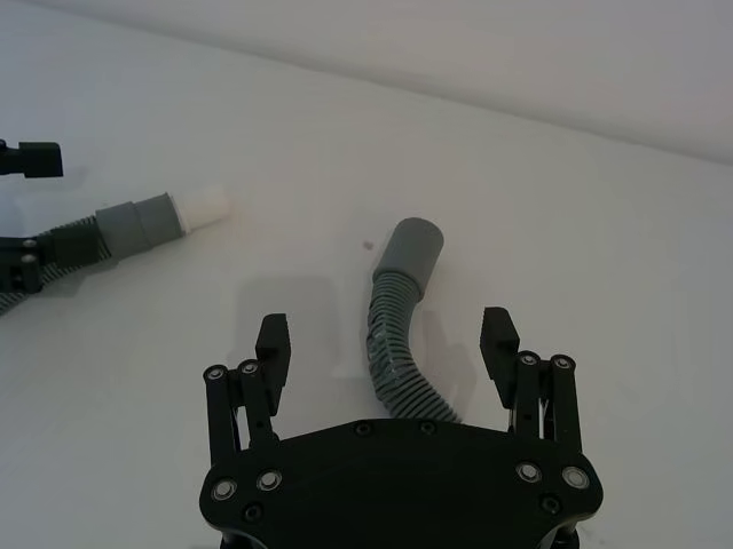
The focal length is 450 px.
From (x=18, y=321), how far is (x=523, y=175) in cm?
29.5

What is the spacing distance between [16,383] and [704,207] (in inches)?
15.49

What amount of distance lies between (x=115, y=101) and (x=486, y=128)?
0.876 feet

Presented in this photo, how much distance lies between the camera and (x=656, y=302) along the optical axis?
0.791ft

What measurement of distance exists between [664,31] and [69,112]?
1.319ft

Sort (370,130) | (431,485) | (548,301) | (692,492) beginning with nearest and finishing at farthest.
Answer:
(431,485), (692,492), (548,301), (370,130)

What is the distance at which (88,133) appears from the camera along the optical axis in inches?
11.54

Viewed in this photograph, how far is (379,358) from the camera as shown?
0.610 feet

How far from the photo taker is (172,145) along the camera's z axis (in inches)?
11.50

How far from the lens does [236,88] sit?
13.39 inches

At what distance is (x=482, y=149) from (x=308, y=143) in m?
0.121

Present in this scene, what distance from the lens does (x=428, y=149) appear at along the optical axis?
311 millimetres

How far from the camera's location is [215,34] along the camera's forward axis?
1.321 feet

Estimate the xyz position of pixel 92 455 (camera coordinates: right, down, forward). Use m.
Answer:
(-0.110, 0.072, 0.177)

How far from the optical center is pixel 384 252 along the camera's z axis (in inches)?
8.98

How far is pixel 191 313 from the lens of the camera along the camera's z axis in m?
0.215

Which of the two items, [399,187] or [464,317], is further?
[399,187]

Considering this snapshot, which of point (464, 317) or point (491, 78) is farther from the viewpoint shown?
point (491, 78)

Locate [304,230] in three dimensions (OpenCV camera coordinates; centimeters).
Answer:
(-3.6, -2.4, 25.1)

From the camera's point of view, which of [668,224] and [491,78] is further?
[491,78]

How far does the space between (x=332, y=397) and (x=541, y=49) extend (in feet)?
0.951

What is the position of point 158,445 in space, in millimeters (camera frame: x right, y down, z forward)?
(-85, 69, 180)

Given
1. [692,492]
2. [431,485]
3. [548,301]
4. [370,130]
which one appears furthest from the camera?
[370,130]
